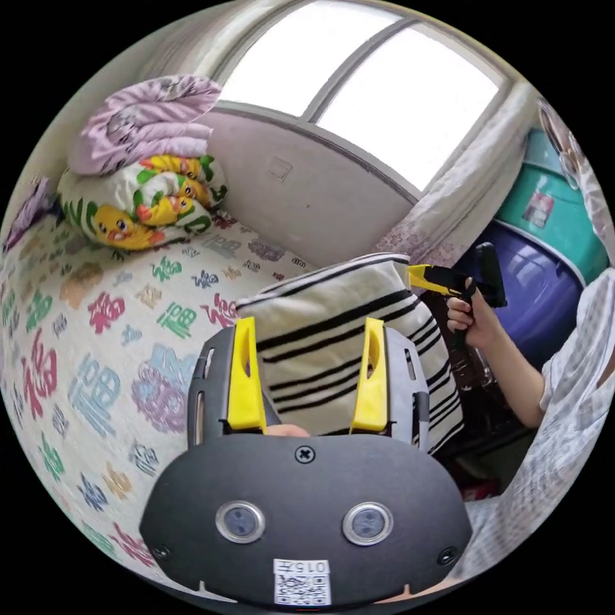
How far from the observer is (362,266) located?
0.243 metres

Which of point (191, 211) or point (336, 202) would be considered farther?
point (336, 202)

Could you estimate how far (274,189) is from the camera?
70.2 cm

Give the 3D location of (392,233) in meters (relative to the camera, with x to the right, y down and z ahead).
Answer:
(0.332, -0.321, 0.642)

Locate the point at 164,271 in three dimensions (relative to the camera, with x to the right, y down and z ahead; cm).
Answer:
(-47.6, -13.7, 46.5)

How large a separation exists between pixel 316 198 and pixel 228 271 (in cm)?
49.0

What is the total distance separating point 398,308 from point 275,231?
0.781 metres

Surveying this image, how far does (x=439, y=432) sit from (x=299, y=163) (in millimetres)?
962

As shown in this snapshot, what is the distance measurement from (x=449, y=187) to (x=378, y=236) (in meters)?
0.378

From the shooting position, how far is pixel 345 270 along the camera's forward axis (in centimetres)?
24.1

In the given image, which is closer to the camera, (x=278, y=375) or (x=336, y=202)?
(x=278, y=375)

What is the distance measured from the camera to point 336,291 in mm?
228

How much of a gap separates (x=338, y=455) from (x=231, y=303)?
1.807 ft

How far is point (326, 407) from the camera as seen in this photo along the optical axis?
0.693 ft

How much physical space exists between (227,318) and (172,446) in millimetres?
360

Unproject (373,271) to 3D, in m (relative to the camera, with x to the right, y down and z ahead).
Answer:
(0.089, -0.057, 0.238)

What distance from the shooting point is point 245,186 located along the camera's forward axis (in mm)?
704

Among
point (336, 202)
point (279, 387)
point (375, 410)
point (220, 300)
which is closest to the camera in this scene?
point (375, 410)

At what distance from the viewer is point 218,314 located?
48.1 cm

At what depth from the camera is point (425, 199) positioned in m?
0.538

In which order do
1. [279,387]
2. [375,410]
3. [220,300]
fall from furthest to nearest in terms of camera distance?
[220,300] > [279,387] > [375,410]

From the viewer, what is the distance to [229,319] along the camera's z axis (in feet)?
1.608

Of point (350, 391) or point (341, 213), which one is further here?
point (341, 213)
